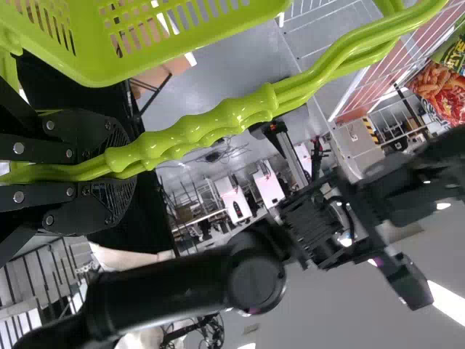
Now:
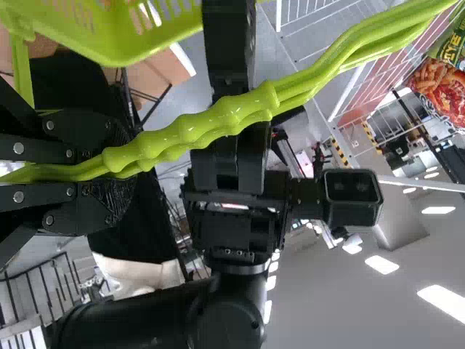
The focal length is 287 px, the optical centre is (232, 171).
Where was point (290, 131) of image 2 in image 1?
[289, 123]
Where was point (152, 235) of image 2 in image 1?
[148, 226]
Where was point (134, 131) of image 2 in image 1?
[132, 122]
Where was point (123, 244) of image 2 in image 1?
[119, 235]
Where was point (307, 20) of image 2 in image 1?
[311, 16]
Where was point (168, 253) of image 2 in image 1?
[165, 242]
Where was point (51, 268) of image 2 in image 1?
[48, 252]
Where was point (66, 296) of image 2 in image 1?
[62, 279]
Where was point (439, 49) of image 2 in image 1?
[444, 55]
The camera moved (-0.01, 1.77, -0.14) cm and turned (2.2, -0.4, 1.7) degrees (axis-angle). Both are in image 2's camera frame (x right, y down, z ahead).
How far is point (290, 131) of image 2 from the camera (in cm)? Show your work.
Same point in image 1: (289, 123)
Lens distortion: small
Without the rotation = (289, 123) rotated by (-2.2, 0.4, -1.7) degrees = (289, 133)
Disparity in y = 133 - 131 = 2 px, too small to triangulate
Estimated depth ≈ 278.6 cm
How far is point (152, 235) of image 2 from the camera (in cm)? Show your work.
Same point in image 1: (148, 226)
Lens distortion: small
Without the rotation = (148, 226) rotated by (-2.2, 0.4, -1.7) degrees = (151, 240)
Disparity in y = 240 - 235 = 5 px, too small to triangulate
Estimated depth ≈ 110.4 cm
